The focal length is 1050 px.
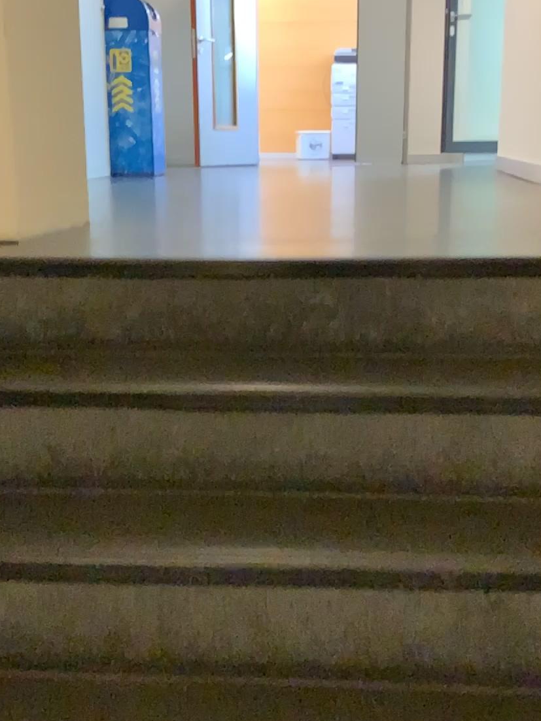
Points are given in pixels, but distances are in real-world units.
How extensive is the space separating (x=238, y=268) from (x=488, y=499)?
0.61 metres

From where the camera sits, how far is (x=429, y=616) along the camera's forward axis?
4.47ft

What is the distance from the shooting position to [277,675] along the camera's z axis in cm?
136

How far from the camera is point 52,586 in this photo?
141cm

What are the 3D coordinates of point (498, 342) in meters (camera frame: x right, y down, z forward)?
(0.39, -0.03, 1.79)

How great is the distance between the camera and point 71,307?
1.88 m

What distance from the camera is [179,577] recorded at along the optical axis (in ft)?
4.56

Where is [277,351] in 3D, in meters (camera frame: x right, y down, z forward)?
(0.01, -0.01, 1.81)

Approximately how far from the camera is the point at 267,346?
1.82m

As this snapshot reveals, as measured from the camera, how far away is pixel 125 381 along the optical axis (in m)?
1.66

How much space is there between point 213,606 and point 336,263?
2.25ft

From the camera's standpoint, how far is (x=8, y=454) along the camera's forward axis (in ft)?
5.40

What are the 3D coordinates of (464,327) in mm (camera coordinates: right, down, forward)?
(335, -57, 1811)

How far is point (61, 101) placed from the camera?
2.45 meters
